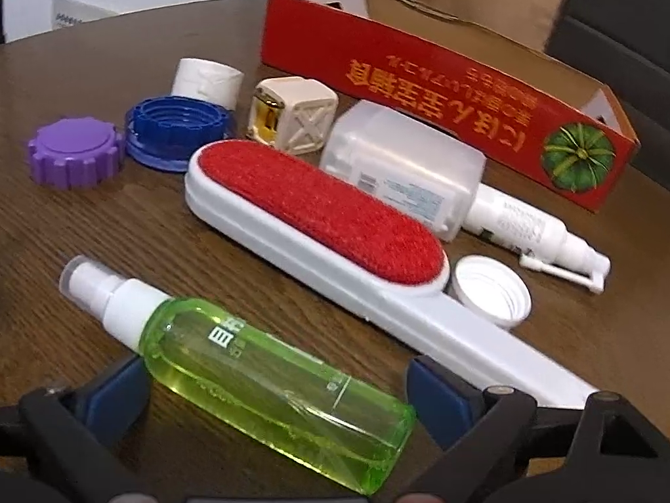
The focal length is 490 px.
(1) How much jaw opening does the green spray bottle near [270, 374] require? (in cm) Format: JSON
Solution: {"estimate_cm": 3.0}
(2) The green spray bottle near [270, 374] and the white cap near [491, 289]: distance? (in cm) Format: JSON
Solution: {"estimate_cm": 12.3}
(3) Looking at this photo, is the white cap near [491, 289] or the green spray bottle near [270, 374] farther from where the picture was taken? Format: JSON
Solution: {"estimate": "white cap"}
